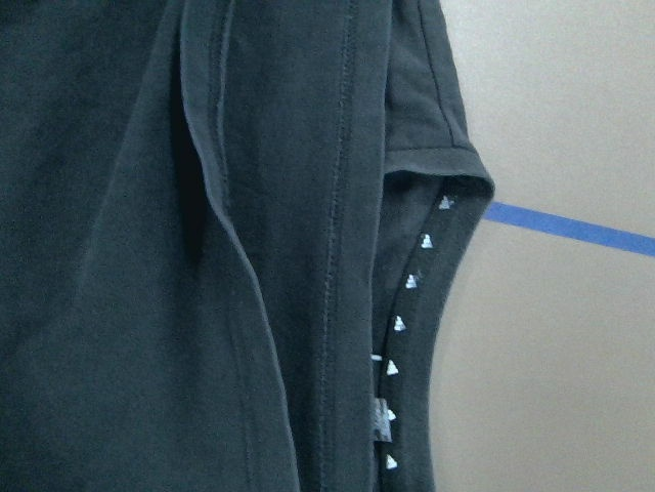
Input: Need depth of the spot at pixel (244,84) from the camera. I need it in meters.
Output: Approx. 0.212 meters.
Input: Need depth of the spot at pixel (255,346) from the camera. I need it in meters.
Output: Approx. 0.197 meters.
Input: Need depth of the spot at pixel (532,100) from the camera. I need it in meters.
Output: Approx. 0.245 meters.
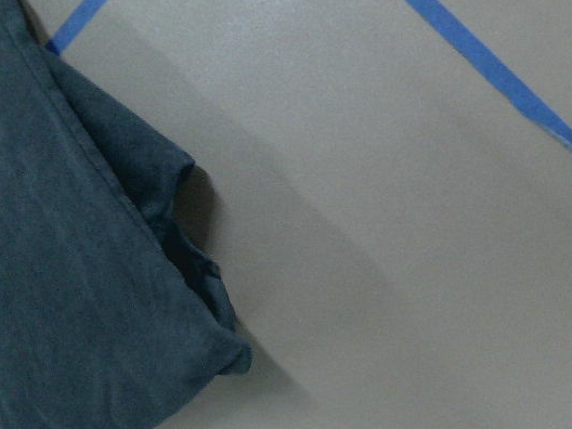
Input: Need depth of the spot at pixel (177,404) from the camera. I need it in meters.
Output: Approx. 0.226 meters.
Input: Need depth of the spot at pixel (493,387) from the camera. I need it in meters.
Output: Approx. 0.213 meters.
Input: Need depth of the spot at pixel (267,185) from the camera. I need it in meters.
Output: Approx. 0.240 meters.
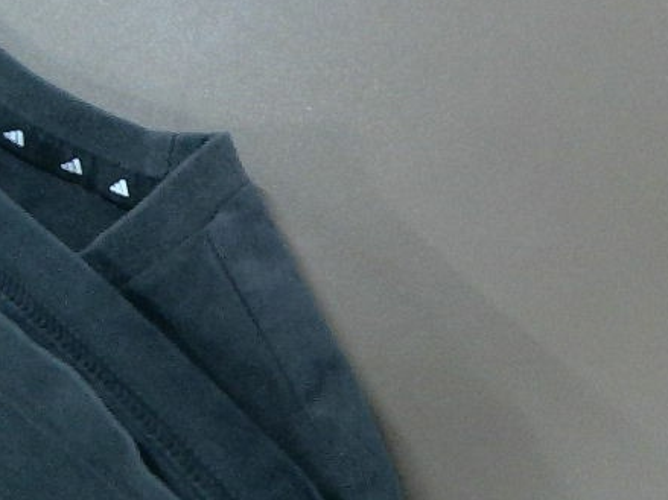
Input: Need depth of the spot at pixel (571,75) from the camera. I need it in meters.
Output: Approx. 0.208 meters.
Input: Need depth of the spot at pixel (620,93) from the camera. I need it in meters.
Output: Approx. 0.207 meters.
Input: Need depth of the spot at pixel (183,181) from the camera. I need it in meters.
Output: Approx. 0.202 meters.
